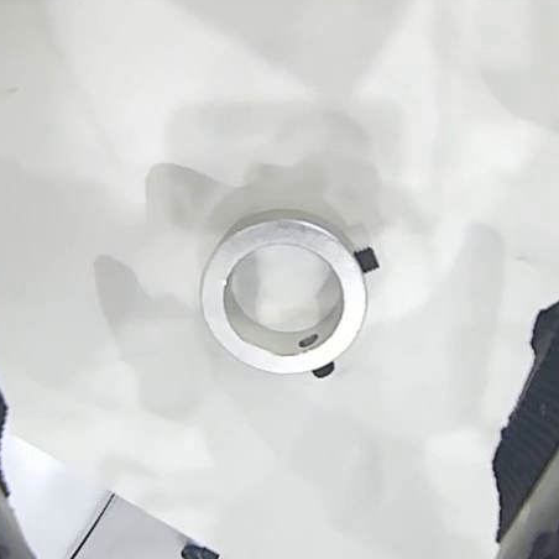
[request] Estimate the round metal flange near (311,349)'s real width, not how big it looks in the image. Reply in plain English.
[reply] 5 cm
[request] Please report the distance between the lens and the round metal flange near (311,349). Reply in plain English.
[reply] The depth is 19 cm.
